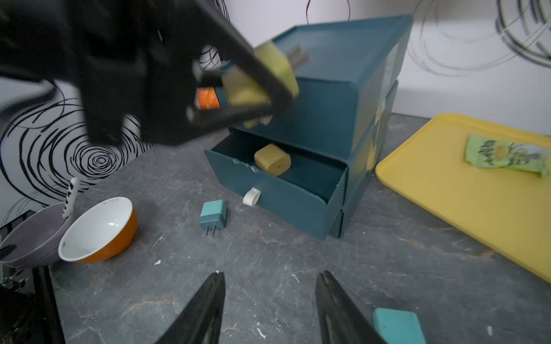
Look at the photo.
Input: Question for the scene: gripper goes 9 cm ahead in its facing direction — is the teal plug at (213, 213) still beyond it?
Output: yes
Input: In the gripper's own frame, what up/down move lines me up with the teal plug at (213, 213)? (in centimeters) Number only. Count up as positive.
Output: -12.8
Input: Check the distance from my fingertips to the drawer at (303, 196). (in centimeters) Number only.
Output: 10.4
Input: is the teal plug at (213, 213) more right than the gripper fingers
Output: no
